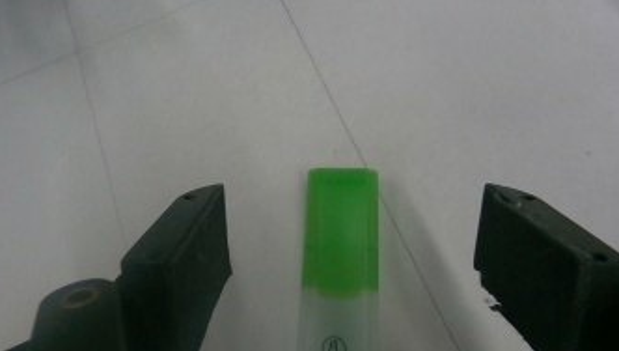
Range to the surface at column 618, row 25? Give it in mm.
154 mm
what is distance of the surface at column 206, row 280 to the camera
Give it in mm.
85 mm
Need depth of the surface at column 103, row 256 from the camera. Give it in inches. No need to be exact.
6 in
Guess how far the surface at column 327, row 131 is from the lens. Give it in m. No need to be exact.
0.15 m
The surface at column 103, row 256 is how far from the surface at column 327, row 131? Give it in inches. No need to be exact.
4 in
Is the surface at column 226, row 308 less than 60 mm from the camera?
no
